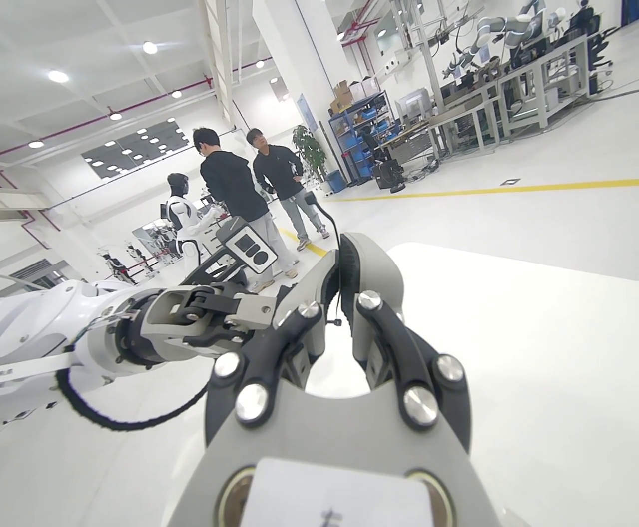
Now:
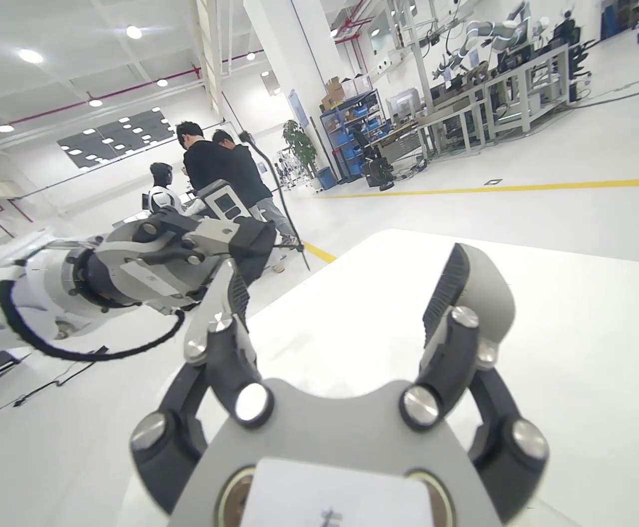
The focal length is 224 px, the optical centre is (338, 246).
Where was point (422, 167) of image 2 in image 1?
[433, 168]
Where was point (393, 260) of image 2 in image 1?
[414, 278]
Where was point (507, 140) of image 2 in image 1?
[523, 137]
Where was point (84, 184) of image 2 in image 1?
[106, 194]
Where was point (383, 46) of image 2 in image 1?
[390, 46]
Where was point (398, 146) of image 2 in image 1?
[408, 148]
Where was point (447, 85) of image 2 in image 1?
[457, 82]
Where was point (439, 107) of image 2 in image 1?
[450, 106]
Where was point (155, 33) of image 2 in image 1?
[169, 48]
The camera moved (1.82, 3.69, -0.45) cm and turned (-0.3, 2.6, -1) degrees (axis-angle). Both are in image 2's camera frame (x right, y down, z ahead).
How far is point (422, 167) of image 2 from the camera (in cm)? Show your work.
Same point in image 1: (433, 168)
Lens distortion: small
Corrected for the turn = (433, 168) rotated by (0.3, -2.6, 1) degrees = (423, 170)
Shift in y = 170 - 167 = 3 px, too small to triangulate
Depth ≈ 371.7 cm
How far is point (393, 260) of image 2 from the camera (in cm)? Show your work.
Same point in image 1: (414, 278)
Lens distortion: small
Corrected for the turn = (414, 278) rotated by (0.3, -2.6, 1) degrees = (402, 278)
Shift in y = 278 - 260 = 18 px
Pixels from centre = 278 - 246 = 32 px
Depth = (focal length * move down - pixels from centre * move ahead) / shift = (224 * 3.69 - 32 * (-0.45)) / 18 = (826.56 - (-14.4)) / 18 = 840.96 / 18 = 46.7 cm
